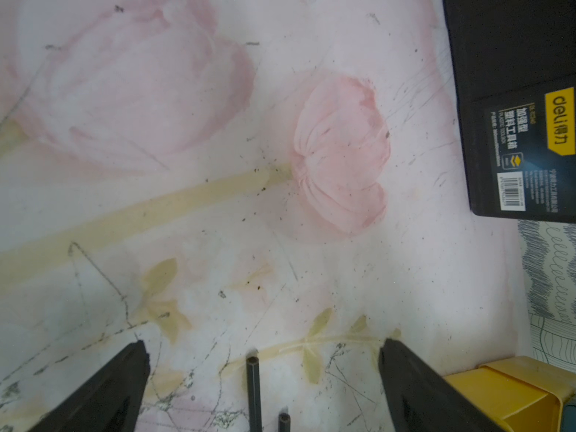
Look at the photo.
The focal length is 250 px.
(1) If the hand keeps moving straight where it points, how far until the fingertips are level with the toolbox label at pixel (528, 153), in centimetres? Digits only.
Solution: 17.7
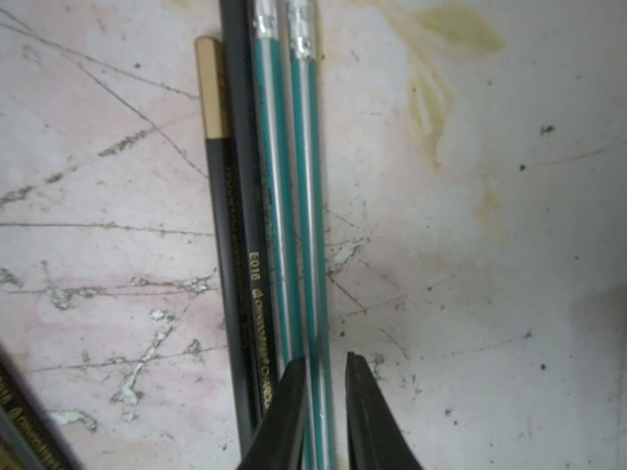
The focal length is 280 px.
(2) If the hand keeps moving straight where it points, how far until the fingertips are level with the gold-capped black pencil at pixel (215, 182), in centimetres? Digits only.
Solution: 1.6
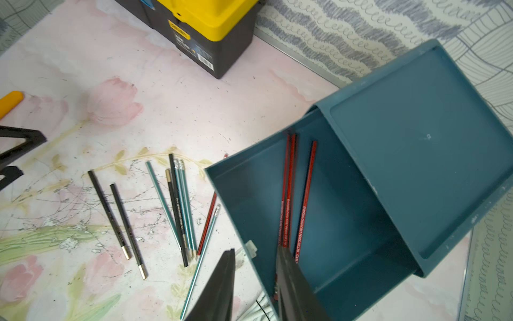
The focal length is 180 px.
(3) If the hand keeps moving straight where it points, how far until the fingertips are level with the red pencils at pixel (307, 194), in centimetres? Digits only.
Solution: 12.8
